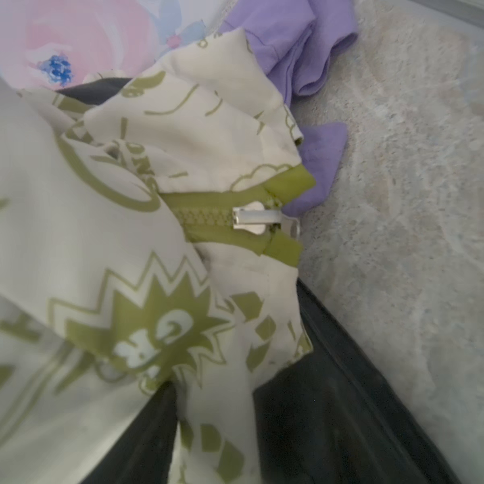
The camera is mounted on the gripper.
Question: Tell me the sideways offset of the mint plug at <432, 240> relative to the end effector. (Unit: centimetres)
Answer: not in view

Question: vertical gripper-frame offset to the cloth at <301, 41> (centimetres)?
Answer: up by 11.7

